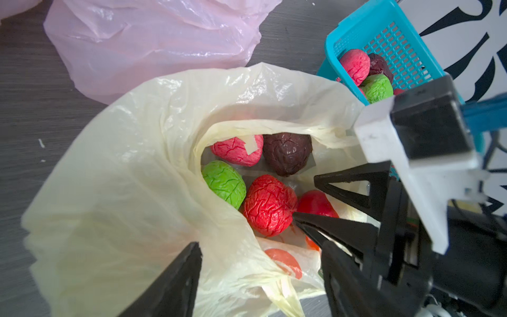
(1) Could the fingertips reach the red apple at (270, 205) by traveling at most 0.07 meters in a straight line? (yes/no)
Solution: no
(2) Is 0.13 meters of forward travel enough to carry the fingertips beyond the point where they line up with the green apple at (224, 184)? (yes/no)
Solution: yes
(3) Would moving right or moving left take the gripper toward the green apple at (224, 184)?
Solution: left
